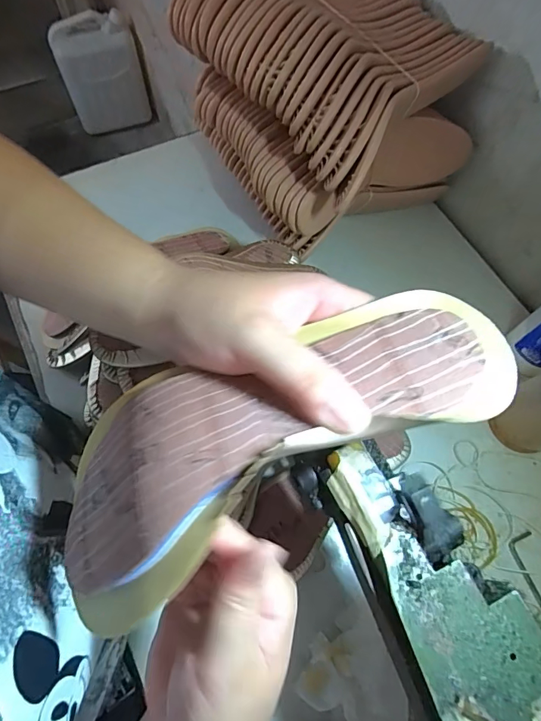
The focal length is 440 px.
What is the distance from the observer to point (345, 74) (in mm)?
356

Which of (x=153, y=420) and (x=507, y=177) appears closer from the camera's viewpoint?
(x=153, y=420)

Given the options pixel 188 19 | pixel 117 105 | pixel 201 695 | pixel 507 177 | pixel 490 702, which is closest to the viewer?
pixel 201 695

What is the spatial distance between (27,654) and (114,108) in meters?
1.82

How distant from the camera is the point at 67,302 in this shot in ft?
0.84

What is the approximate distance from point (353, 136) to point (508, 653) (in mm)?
354

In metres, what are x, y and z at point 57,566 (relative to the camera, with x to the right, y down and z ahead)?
(-0.125, 0.120, 0.256)

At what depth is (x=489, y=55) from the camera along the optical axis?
407 millimetres

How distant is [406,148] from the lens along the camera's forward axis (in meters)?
0.46

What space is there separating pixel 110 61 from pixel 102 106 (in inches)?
7.73

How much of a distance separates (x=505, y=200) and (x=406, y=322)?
380mm

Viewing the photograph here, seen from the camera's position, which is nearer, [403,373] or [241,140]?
[403,373]

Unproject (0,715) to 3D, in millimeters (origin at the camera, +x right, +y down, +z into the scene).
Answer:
(-106, 140, 173)

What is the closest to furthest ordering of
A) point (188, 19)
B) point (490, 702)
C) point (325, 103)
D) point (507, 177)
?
point (490, 702)
point (325, 103)
point (188, 19)
point (507, 177)

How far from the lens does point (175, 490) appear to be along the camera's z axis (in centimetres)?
18.0

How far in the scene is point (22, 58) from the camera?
5.051 ft

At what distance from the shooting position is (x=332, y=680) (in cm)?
35.0

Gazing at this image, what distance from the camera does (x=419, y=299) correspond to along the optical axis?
0.675 ft

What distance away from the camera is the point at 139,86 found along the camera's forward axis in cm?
157.4

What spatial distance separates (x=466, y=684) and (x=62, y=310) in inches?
11.56

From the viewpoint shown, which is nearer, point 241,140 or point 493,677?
point 493,677

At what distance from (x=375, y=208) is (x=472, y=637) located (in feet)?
1.51

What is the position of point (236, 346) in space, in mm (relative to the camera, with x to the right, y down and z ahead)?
(-15, -6, 186)
